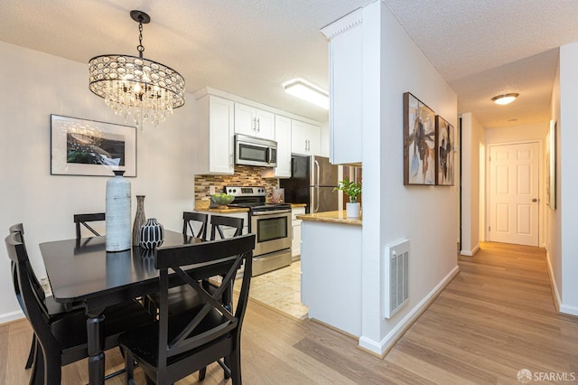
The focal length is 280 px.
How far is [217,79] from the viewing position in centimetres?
323

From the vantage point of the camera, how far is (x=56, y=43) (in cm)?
244

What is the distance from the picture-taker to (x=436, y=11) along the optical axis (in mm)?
1977

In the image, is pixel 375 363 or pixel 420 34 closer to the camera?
pixel 375 363

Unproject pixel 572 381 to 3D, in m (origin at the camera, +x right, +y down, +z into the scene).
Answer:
(1.68, 1.12, 1.63)

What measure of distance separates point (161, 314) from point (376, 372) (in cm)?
139

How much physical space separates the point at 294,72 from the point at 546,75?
2791mm

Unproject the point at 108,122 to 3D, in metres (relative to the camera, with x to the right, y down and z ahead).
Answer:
(-1.94, -0.75, 2.97)

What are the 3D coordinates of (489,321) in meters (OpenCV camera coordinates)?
(1.71, 1.10, 2.36)

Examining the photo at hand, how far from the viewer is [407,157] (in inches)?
85.6

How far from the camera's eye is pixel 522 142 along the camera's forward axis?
542 centimetres

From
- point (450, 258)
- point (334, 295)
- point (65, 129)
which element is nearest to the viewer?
point (334, 295)

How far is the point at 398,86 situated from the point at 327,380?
6.82 feet

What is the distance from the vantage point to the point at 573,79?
243cm

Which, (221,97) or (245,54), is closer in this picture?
(245,54)

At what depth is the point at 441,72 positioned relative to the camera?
2980 millimetres

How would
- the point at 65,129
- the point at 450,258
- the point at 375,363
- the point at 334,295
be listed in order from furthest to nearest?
the point at 450,258 > the point at 65,129 > the point at 334,295 > the point at 375,363

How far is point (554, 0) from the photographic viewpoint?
1876 millimetres

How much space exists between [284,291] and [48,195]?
250cm

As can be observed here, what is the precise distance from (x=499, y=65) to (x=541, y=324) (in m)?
2.46

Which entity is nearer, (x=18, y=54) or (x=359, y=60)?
(x=359, y=60)

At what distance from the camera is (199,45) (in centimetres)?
246

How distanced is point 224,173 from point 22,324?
2427 mm
